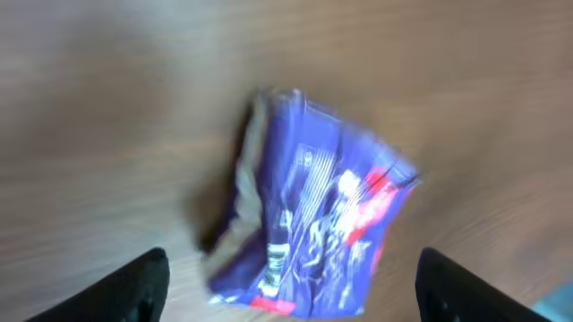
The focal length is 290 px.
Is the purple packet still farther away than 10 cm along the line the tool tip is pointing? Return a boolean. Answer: false
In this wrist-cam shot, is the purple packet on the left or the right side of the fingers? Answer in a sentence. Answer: It's right for the purple packet.
